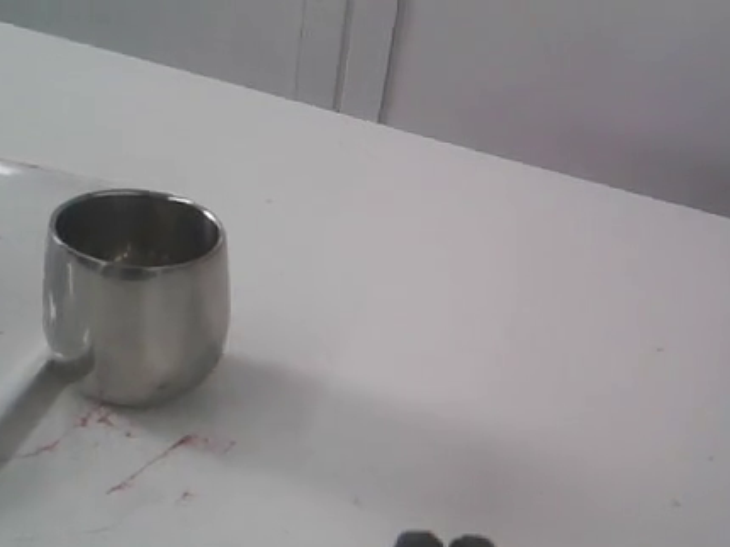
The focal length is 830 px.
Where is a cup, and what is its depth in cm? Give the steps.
Location: (136, 298)
Opposite edges: (136, 189), (136, 406)
Apparent size = 406 - 189 = 217 px
Real size ~ 9.8 cm
Depth = focal length * real size / apparent size = 830 * 9.8 / 217 = 37.5 cm
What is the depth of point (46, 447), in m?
0.36
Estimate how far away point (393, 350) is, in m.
0.47
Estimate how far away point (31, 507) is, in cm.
33.0
